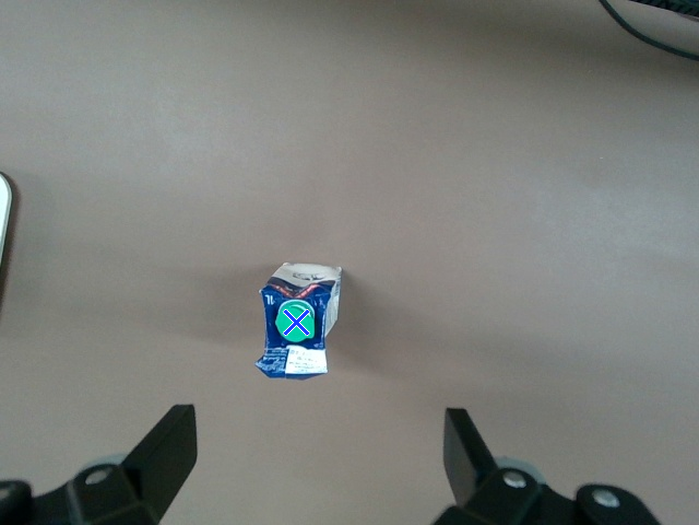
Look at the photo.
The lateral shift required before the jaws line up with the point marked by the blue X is 3 centimeters left.
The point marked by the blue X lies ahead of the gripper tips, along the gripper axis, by 17 centimeters.
